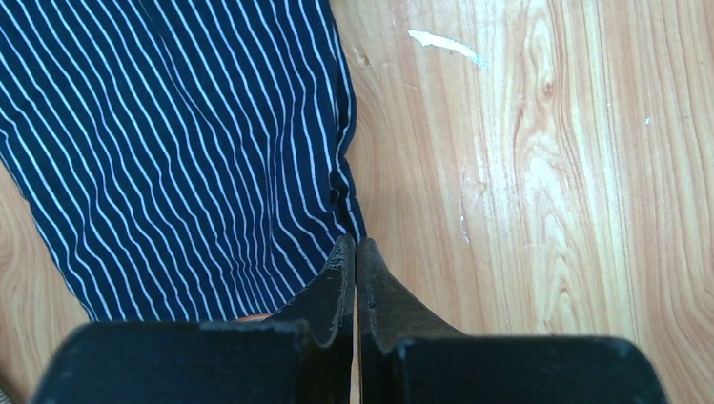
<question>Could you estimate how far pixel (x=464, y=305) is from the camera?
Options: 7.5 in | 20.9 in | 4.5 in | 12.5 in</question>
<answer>7.5 in</answer>
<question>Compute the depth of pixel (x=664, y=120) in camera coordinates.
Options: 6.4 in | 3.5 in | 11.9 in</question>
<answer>6.4 in</answer>
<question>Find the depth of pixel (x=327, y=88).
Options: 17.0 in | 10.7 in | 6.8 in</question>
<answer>6.8 in</answer>
